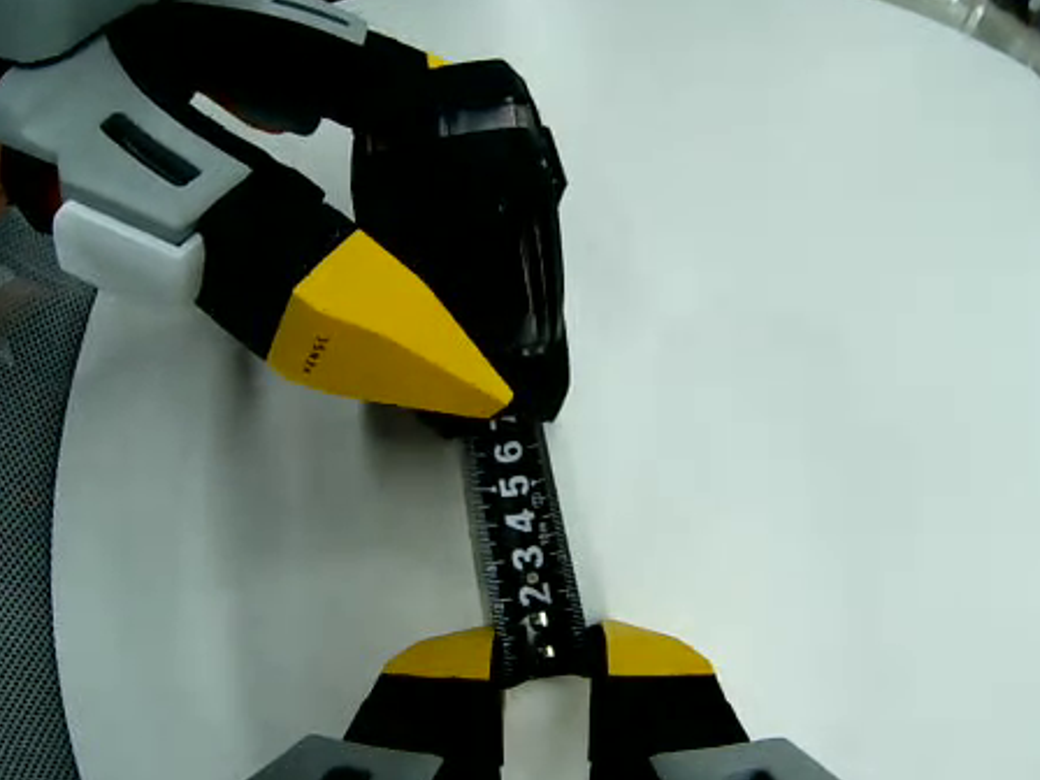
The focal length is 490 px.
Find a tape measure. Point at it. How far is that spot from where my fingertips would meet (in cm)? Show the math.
Where the fingertips would meet: at (565, 608), depth ≈ 12.5 cm
Tape measure: at (528, 579), depth ≈ 11.1 cm
Ahead = object depth - fingertip depth = 11.1 - 12.5 = -1.4 cm
Right of the fingertips ≈ -0.9 cm
Down from the fingertips ≈ -1.5 cm
Straight-line distance = √(ahead² + right² + down²) = √((-1.4)² + (-0.9)² + (-1.5)²) = 2.2 cm
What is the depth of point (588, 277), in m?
0.17
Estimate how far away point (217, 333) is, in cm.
16.8
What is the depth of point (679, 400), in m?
0.15
